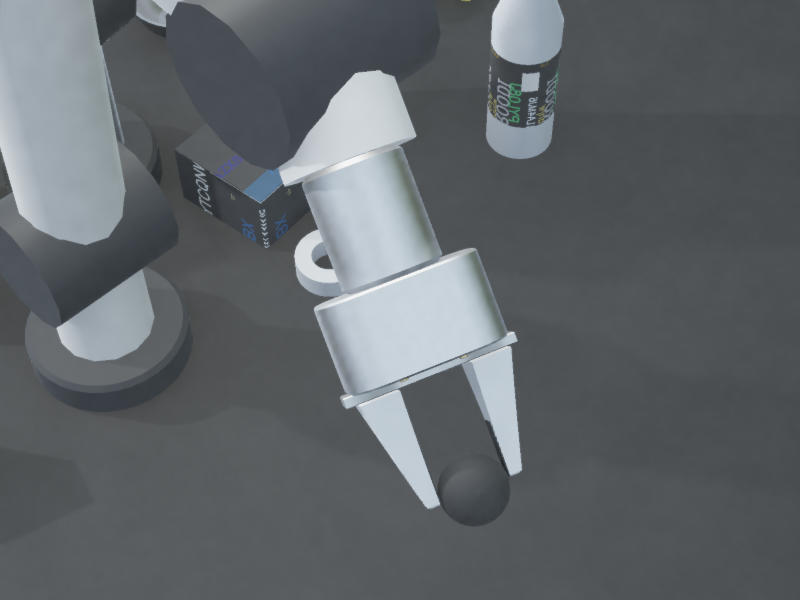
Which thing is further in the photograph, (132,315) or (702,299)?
(702,299)

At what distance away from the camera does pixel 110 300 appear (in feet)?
3.409

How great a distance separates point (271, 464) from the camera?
107.3cm

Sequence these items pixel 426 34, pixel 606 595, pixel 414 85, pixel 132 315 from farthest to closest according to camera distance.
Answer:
pixel 414 85 → pixel 132 315 → pixel 606 595 → pixel 426 34

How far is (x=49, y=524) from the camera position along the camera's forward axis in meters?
1.044

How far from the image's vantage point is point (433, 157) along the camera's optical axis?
4.155ft

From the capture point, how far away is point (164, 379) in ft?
3.615

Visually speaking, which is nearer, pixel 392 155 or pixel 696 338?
pixel 392 155

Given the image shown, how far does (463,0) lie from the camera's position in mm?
1394

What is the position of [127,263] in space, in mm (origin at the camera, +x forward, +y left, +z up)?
(1005, 196, 26)

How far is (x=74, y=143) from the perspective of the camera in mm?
892

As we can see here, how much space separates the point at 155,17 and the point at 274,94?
2.408 ft

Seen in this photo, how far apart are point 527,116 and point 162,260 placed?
1.117 ft

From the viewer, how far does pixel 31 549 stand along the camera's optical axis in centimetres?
103.1

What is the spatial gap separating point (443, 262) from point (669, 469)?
16.28 inches

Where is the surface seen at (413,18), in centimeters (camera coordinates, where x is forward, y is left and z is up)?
(72.6, -0.7, 14.6)

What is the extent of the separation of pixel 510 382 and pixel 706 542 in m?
0.352

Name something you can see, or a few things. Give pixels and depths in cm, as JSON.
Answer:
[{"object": "ball", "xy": [473, 489], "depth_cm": 74.1}]
